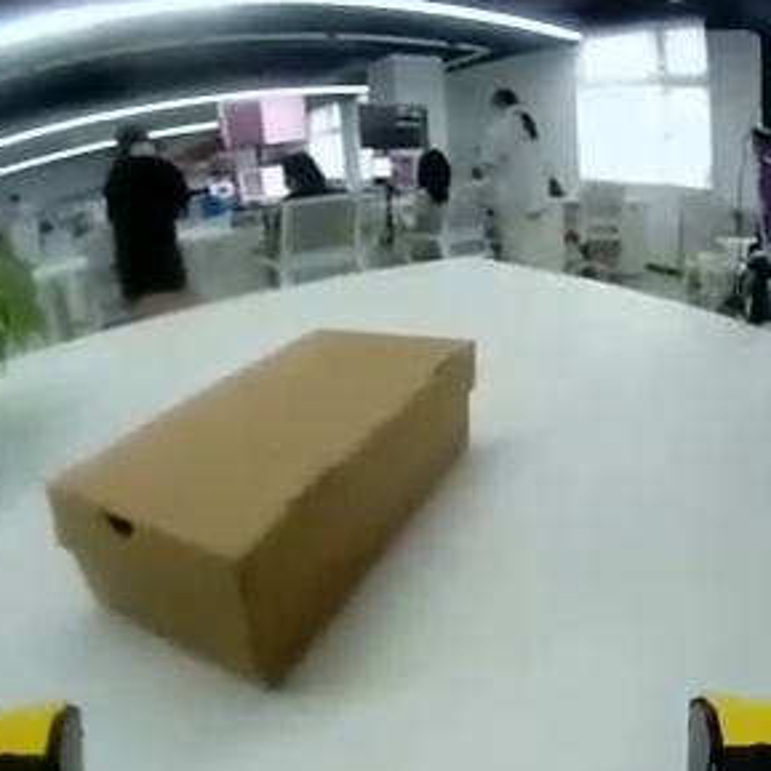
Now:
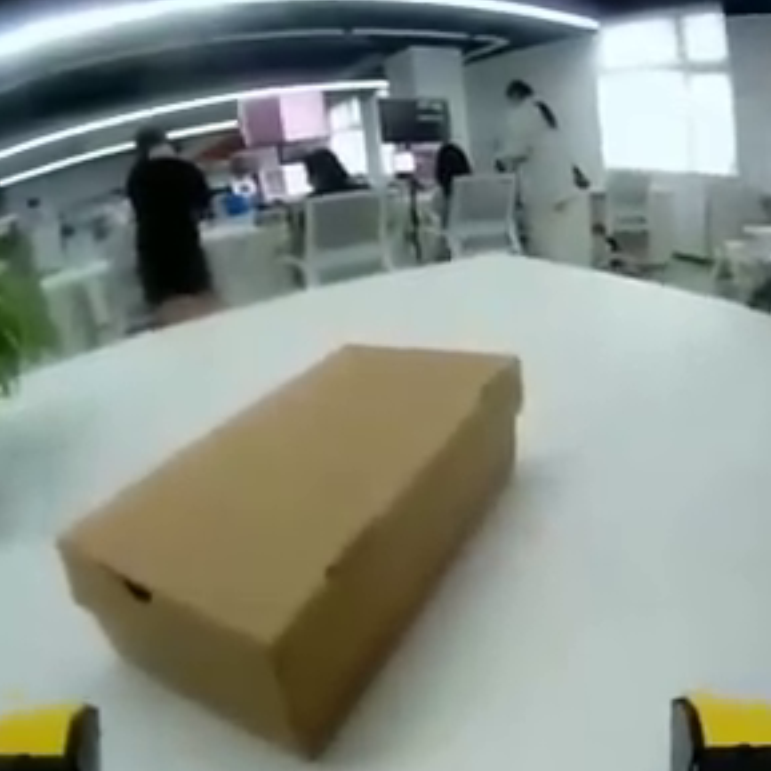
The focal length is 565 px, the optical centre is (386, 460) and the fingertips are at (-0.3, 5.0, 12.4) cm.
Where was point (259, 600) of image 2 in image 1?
[228, 526]
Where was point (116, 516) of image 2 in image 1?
[101, 463]
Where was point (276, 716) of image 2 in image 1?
[238, 643]
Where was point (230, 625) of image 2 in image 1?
[201, 544]
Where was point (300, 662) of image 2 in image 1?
[263, 585]
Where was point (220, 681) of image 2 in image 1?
[189, 612]
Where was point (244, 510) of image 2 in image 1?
[218, 458]
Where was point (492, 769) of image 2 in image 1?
[442, 701]
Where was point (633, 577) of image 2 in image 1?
[580, 543]
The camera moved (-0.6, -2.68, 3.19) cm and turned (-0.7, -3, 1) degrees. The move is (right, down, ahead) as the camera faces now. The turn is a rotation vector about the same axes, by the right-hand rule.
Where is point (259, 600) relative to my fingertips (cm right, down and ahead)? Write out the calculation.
Same point in image 1: (228, 526)
Lens distortion: small
Without the rotation = (228, 526) rotated by (0.7, 3, -1) degrees = (261, 521)
Parallax in y = 521 − 600 = -79 px
Pixels from centre = 521 − 460 = 61 px
Depth = (focal length × move down − pixels from centre × move ahead) ÷ parallax = (565 × (-2.68) − 61 × 3.19) ÷ (-79) = (-1514.2 − 194.59) ÷ (-79) = -1708.79 ÷ (-79) = 21.6 cm
Right of the camera ≈ -5.0 cm
Down from the camera ≈ 5.5 cm
Offset = (right, down, depth) − fingertips = (-5.0, 5.5, 21.6) − (-0.3, 5.0, 12.4) = (-4.7, 0.5, 9.2) cm
Would the fingertips close on that exact spot? no
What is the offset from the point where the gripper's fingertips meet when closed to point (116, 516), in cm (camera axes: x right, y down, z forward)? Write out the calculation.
Same point in image 1: (101, 463)
Lens distortion: significant, but it mostly cancels in the depth
Without the rotation = (101, 463) rotated by (0.7, 3, -1) degrees = (137, 461)
Parallax in y = 461 − 516 = -55 px
Pixels from centre = 461 − 460 = 1 px
Depth = (focal length × move down − pixels from centre × move ahead) ÷ parallax = (565 × (-2.68) − 1 × 3.19) ÷ (-55) = (-1514.2 − 3.19) ÷ (-55) = -1517.39 ÷ (-55) = 27.6 cm
Right of the camera ≈ -14.5 cm
Down from the camera ≈ 3.0 cm
Offset = (right, down, depth) − fingertips = (-14.5, 3.0, 27.6) − (-0.3, 5.0, 12.4) = (-14.2, -2.0, 15.2) cm
Would the fingertips close on that exact spot? no
